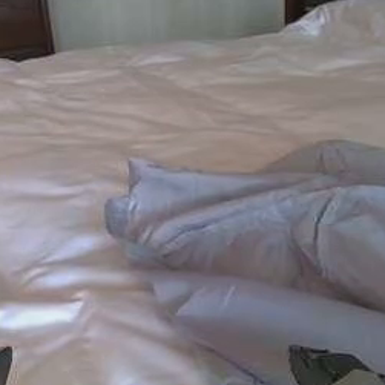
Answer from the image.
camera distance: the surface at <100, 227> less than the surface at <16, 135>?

Yes

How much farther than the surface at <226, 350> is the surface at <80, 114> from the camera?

0.661m

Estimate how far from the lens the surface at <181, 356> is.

0.390m

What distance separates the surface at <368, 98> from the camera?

0.982m

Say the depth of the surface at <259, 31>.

3.988m

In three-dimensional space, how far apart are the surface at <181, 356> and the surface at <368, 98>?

0.700m

